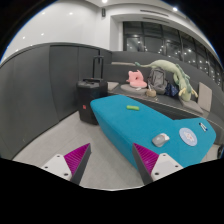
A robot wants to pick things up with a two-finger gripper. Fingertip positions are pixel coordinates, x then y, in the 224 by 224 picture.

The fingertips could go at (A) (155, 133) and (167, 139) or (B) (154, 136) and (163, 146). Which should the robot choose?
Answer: B

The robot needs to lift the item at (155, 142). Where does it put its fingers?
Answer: [[154, 137], [166, 143]]

